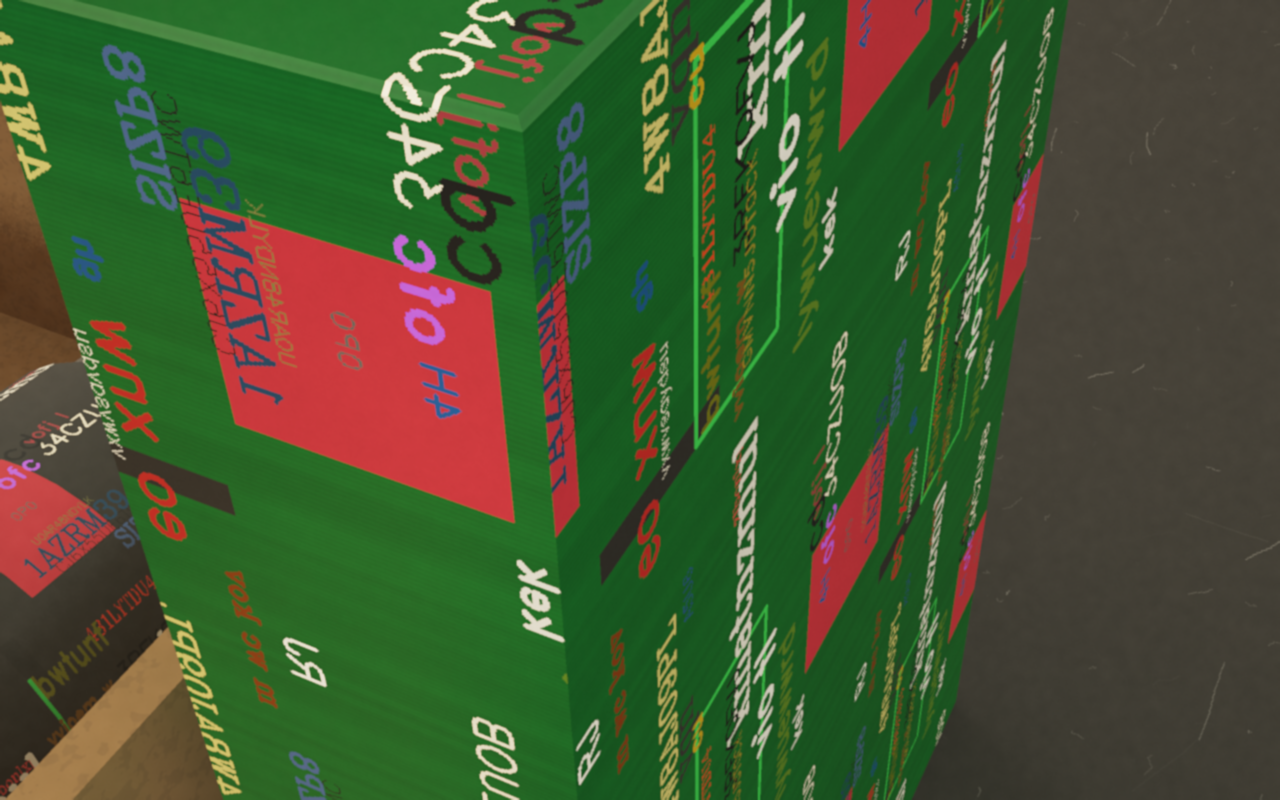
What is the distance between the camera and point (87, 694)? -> 0.278 m
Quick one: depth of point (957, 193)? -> 0.260 m
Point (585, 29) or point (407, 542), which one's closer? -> point (585, 29)
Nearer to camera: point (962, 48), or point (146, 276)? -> point (146, 276)
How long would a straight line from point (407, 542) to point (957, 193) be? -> 0.129 m
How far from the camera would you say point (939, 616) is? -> 0.364 m
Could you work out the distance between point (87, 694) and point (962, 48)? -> 0.172 m
